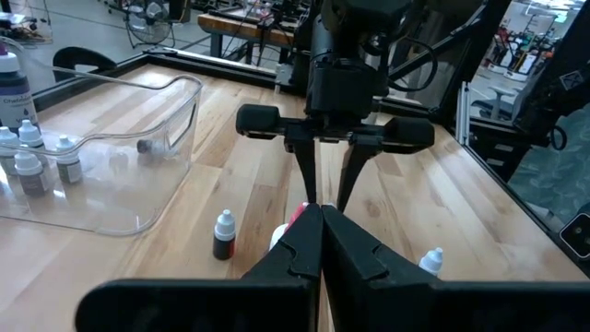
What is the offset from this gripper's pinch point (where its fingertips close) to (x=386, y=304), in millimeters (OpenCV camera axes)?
(5, 4, -59)

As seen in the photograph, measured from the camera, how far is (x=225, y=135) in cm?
47.1

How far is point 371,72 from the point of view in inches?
9.36

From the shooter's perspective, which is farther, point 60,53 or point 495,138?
point 495,138

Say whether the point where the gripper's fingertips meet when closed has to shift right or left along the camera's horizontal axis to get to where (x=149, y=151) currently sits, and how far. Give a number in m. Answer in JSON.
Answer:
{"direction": "left", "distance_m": 0.136}

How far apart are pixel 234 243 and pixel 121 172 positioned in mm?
118

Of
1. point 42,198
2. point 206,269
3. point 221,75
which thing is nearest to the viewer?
point 206,269

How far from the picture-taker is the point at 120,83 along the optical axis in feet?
1.824

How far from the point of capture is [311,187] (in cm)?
29.6

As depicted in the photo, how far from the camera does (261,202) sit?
34.9 centimetres

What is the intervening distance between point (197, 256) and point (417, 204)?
29.6cm

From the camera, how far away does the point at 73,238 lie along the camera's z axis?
0.254 meters

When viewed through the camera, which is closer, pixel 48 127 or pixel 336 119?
pixel 336 119

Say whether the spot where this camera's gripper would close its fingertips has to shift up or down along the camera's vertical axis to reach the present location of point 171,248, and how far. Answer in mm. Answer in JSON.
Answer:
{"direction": "down", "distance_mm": 52}

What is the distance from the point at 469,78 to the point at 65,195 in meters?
0.789

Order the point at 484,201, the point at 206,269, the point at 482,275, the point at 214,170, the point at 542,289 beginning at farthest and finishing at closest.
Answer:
the point at 484,201 → the point at 214,170 → the point at 482,275 → the point at 206,269 → the point at 542,289

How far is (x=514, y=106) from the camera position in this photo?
767 millimetres

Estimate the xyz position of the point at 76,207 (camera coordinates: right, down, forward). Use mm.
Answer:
(-209, 36, 279)

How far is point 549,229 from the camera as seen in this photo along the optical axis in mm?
413

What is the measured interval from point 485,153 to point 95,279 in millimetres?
856

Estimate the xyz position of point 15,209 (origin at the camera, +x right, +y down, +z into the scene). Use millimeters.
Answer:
(-255, 37, 267)

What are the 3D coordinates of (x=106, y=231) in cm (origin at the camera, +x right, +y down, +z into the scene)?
(-17.2, 5.6, 26.7)

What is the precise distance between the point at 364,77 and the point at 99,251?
0.862 feet

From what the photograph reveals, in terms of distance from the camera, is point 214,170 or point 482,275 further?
point 214,170

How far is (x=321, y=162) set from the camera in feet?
1.506

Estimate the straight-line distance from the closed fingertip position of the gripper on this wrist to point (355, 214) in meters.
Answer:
0.265

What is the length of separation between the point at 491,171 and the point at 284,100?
437 millimetres
